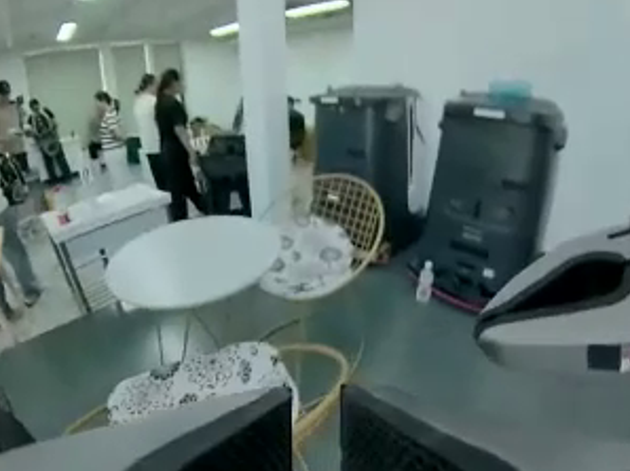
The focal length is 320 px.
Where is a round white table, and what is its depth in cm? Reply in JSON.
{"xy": [197, 260], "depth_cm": 87.3}
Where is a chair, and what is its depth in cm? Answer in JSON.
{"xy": [197, 383], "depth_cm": 69.7}
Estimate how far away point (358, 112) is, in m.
1.69
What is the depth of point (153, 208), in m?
1.69
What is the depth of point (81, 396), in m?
1.12
